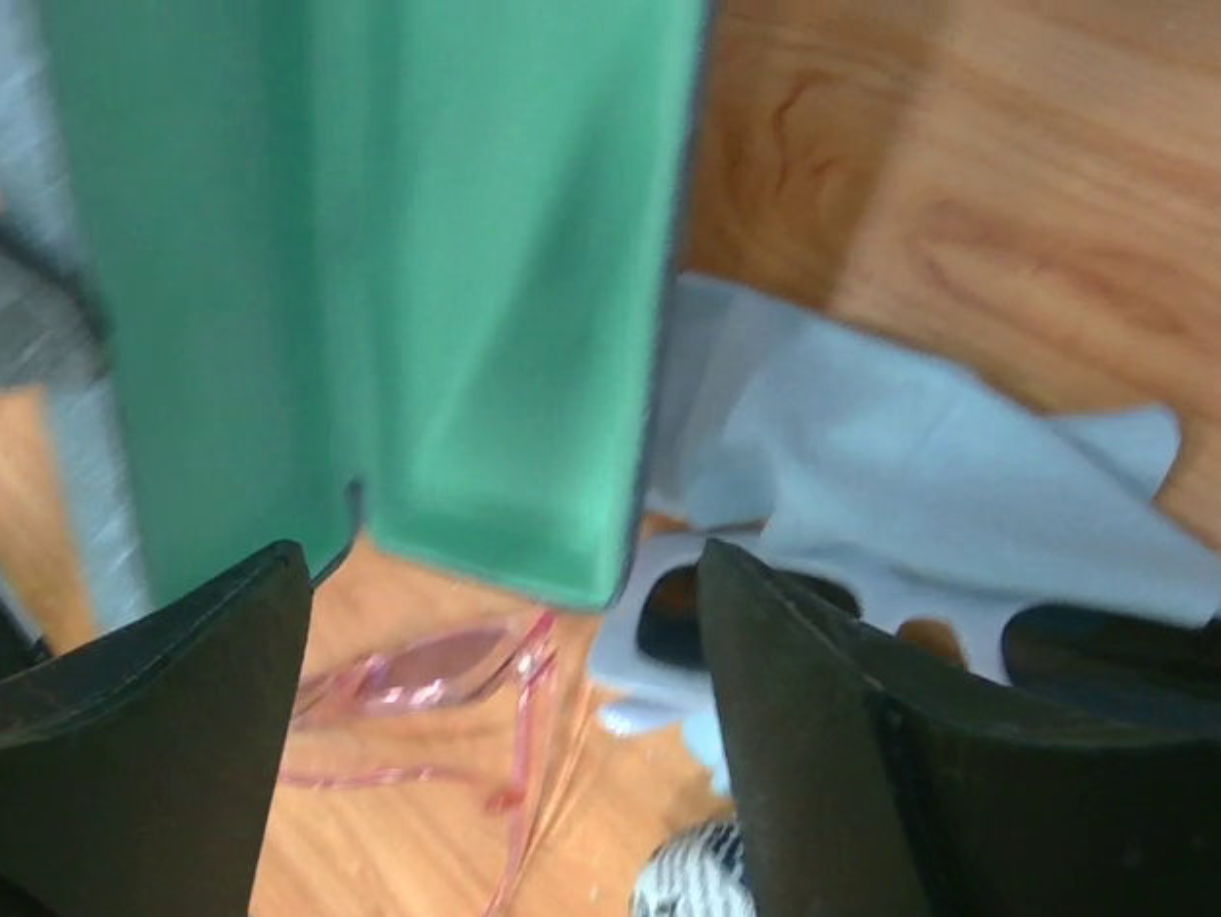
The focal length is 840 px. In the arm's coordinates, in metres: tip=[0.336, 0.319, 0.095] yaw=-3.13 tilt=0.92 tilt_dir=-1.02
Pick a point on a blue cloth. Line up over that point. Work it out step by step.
Blue cloth: at (933, 469)
Spot straight below the gripper: (577, 528)
Error right in the picture ≈ 0.064 m
Error up in the picture ≈ 0.013 m
Picture right, in the arm's axes = (cos(yaw), sin(yaw)) = (cos(-3.13), sin(-3.13)) = (-1.000, -0.012)
Picture up, in the arm's axes = (-sin(yaw), cos(yaw)) = (0.012, -1.000)
Move = error right × picture right + error up × picture up = 0.064 × (-1.000, -0.012) + 0.013 × (0.012, -1.000) = (-0.064, -0.014) m
Target = tip + move = (0.336, 0.319) + (-0.064, -0.014) = (0.272, 0.305) m
Length of the move = √((-0.064)² + (-0.014)²) = 0.066 m
Lined up to begin with (within 0.02 m)? 0.066 ≥ 0.02, so no
